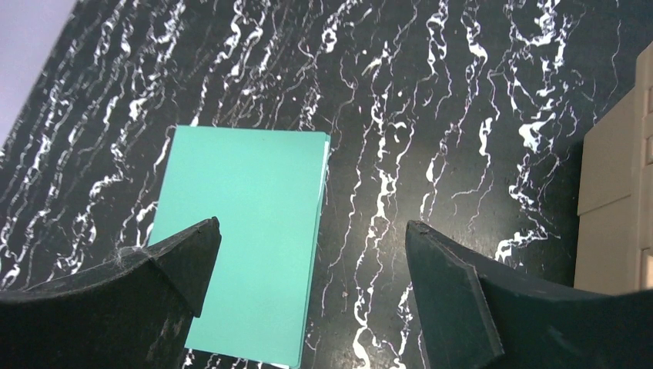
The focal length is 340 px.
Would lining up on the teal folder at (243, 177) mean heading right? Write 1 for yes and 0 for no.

0

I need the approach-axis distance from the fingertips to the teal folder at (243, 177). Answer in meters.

The teal folder at (243, 177) is 0.241 meters ahead.

